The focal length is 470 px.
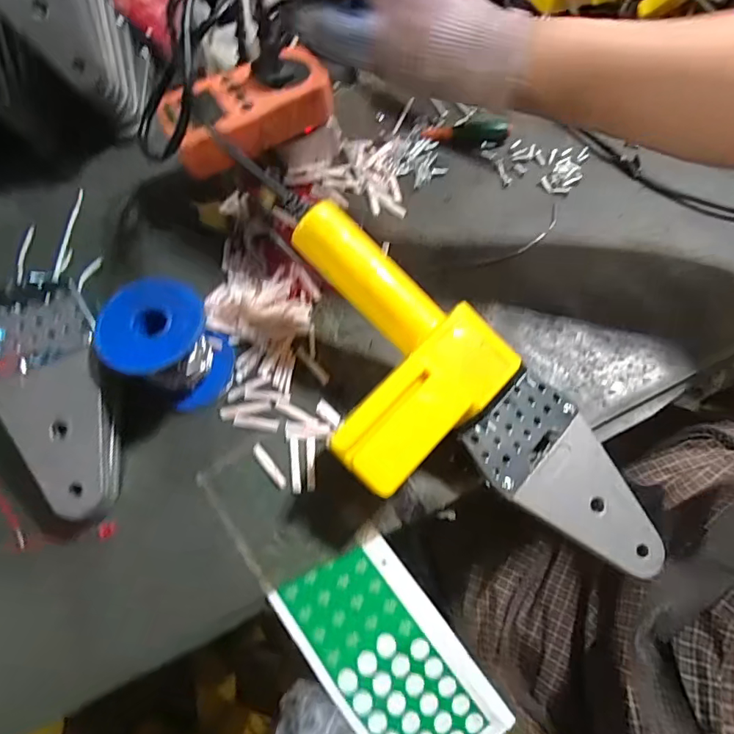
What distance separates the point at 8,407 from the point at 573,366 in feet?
1.155

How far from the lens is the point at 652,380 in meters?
0.305

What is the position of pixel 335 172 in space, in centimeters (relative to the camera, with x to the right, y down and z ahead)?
(-2.7, -16.8, 40.6)

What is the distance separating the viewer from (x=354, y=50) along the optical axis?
0.249m

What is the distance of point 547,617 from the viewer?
374 millimetres

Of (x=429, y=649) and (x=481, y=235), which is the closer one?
(x=429, y=649)

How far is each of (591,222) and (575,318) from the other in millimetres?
94

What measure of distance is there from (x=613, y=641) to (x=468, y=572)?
138mm

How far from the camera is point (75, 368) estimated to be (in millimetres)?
284

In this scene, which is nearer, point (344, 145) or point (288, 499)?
point (288, 499)

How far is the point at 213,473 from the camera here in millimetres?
297

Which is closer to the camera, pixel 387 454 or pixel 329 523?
pixel 387 454

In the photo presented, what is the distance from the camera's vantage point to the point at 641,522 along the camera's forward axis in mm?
275

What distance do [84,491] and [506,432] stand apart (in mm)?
245

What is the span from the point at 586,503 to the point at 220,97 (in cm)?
37.9

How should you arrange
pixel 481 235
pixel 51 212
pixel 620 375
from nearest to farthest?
1. pixel 620 375
2. pixel 481 235
3. pixel 51 212

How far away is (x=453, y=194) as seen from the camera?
39.6 centimetres

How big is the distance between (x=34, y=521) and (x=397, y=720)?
24.1cm

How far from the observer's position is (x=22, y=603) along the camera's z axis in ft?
0.931

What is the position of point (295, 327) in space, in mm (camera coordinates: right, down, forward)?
(-51, -28, 337)

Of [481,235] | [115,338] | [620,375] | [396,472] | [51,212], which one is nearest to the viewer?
[396,472]

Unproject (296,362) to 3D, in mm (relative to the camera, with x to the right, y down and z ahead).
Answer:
(-49, -3, 325)

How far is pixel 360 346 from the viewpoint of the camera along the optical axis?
32.7 centimetres
